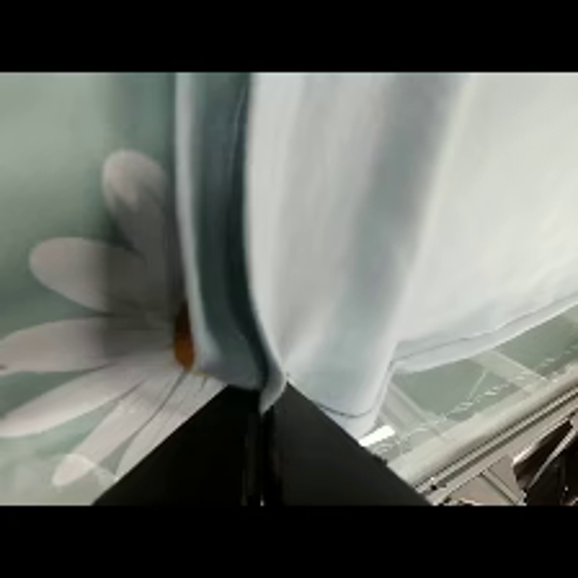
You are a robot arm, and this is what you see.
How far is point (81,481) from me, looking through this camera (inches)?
Approximately 6.1in.
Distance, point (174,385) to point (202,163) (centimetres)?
Approximately 6.1cm.
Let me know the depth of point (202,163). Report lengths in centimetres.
Approximately 11.6cm.
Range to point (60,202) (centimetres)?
Approximately 10.4cm.
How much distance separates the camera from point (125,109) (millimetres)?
Approximately 101mm.
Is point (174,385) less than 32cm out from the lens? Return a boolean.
True
